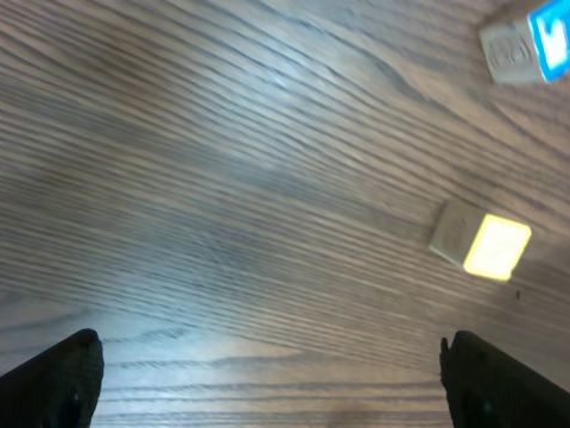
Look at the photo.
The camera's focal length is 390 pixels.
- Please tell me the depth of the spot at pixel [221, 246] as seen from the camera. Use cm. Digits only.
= 19.0
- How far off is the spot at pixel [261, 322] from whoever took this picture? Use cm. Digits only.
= 20.8
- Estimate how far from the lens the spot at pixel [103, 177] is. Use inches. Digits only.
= 6.6
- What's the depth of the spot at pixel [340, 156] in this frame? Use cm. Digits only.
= 19.3
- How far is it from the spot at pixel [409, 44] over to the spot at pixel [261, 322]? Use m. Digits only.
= 0.158
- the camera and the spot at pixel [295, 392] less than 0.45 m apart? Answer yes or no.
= yes
